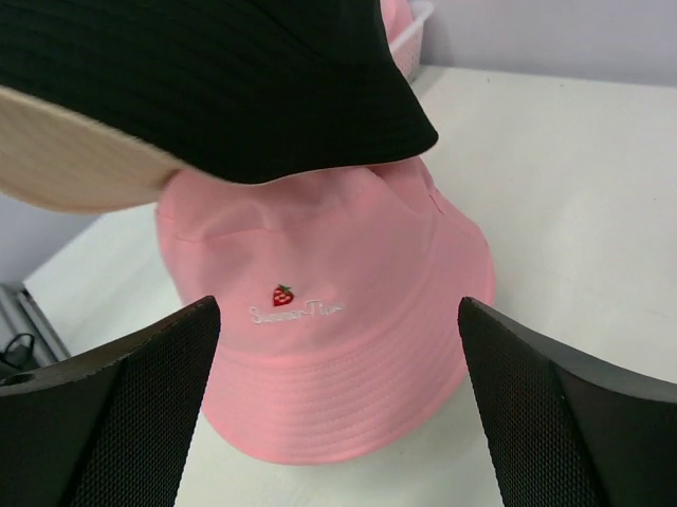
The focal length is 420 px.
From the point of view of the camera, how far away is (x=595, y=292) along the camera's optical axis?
14.36 inches

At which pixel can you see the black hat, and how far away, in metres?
[212, 74], 0.144 metres

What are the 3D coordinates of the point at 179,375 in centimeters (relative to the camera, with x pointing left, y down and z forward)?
(4.5, 3.3, 11.3)

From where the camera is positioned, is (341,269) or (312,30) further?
(341,269)

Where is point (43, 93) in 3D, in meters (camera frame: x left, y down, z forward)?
(0.088, -0.048, 0.120)

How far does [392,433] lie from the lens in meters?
0.253

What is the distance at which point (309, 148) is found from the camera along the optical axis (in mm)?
189

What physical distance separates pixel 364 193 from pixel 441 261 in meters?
0.096

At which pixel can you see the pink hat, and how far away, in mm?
(349, 264), 236 mm

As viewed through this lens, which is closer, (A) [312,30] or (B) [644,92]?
(A) [312,30]

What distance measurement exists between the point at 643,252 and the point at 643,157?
0.131 metres

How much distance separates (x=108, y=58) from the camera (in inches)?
5.03

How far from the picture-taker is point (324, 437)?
0.842ft

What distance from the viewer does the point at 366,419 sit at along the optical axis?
25.3cm

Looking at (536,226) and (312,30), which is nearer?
(312,30)

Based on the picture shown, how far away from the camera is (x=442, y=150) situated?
21.39 inches

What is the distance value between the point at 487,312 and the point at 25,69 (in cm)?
15.3

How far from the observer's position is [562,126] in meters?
0.504

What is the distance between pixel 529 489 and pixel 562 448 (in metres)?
0.022
